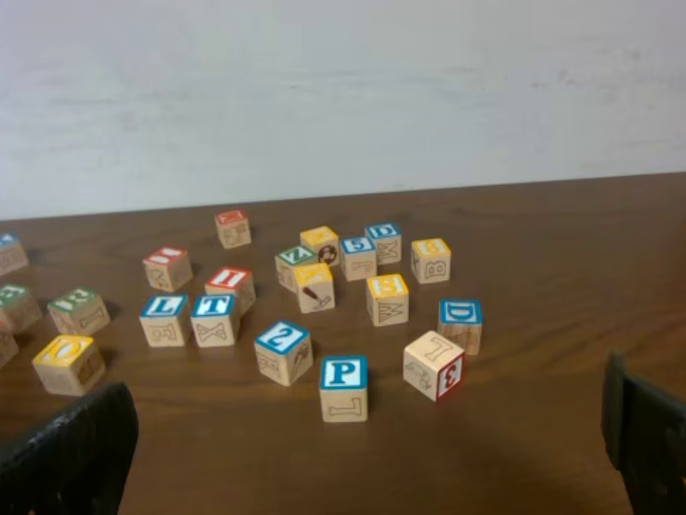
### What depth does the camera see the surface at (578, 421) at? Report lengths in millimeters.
About 290 mm from the camera.

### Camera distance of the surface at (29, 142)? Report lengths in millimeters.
569 mm from the camera.

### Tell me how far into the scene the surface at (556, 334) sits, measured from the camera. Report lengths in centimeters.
That's 36.3 cm.

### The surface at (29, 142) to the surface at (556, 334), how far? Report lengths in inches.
My estimate is 24.3 in.

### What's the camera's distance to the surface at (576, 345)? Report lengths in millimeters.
The camera is 350 mm from the surface at (576, 345).

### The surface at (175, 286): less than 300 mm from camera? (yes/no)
No

